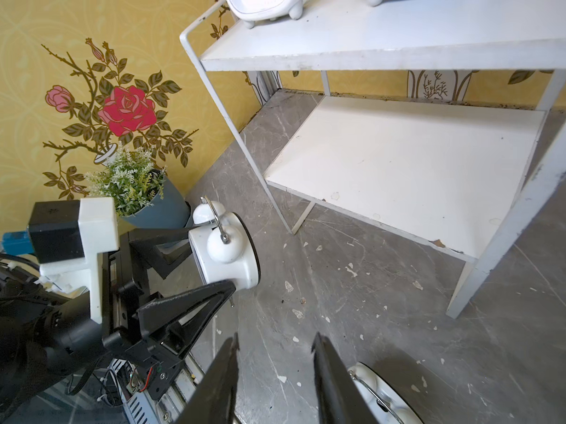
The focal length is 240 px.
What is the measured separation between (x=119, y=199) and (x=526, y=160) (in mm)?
663

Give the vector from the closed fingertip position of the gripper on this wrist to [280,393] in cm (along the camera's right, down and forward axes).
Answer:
(-0.1, 19.9, 25.6)

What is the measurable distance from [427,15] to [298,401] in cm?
41.6

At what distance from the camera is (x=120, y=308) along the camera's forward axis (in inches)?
7.32

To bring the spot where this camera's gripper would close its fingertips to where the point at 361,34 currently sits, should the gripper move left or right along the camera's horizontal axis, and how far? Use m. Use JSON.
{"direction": "right", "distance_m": 0.058}

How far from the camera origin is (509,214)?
165mm

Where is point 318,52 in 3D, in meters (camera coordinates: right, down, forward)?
(0.025, -0.106, 0.172)

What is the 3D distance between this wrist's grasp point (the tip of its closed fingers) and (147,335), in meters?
0.132

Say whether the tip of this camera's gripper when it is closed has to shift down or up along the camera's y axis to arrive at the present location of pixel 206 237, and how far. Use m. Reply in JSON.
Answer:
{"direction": "up", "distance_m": 0.029}

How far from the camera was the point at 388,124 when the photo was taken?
1.173 feet

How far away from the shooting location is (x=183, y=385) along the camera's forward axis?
394mm

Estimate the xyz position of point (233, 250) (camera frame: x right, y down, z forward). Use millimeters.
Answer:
(-45, 33, 212)

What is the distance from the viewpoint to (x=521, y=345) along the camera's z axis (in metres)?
0.307

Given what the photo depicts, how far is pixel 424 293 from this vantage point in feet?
1.211

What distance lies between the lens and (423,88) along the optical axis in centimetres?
62.4

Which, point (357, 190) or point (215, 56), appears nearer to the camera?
point (215, 56)

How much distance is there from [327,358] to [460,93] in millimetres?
711

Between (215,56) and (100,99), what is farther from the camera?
(100,99)

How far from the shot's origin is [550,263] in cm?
34.5

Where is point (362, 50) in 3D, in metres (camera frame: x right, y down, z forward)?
(0.049, -0.094, 0.153)

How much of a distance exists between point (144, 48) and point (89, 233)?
1.996 feet

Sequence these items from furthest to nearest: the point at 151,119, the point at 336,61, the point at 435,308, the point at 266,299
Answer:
the point at 151,119
the point at 266,299
the point at 435,308
the point at 336,61

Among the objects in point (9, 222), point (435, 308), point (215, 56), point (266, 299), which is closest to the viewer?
point (215, 56)

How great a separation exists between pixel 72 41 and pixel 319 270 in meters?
0.664

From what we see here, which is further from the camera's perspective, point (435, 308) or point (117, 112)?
point (117, 112)

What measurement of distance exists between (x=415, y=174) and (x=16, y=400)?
0.403m

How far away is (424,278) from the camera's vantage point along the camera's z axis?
380mm
